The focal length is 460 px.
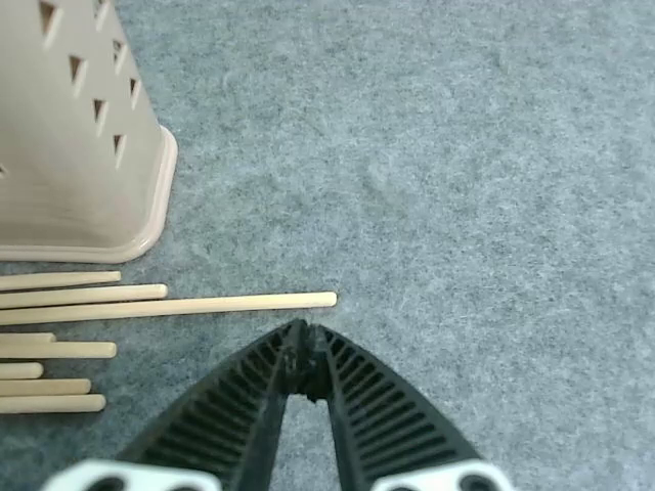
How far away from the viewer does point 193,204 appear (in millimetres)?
200

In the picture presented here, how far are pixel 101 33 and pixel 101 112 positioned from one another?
0.078 feet

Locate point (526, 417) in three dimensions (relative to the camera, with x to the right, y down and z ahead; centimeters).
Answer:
(6.7, 6.2, 16.6)

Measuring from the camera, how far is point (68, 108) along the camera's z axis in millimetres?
127

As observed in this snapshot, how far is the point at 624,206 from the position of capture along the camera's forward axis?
21.2 centimetres

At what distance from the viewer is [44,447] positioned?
152 millimetres

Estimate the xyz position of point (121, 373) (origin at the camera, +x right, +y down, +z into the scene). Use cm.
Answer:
(-7.8, 4.5, 16.5)

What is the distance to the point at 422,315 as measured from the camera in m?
0.182

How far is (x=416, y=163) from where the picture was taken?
0.716 feet

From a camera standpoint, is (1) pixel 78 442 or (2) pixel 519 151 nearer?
(1) pixel 78 442

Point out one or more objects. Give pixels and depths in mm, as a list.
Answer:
- longest chopstick [206,303]: 176 mm

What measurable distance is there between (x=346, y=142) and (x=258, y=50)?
78 millimetres

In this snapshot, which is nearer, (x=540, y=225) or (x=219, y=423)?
(x=219, y=423)

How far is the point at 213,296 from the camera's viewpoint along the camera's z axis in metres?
0.181

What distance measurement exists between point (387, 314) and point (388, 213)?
4.7cm

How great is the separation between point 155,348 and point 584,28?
0.290 metres

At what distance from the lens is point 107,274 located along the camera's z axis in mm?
179

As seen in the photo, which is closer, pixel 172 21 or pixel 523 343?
pixel 523 343
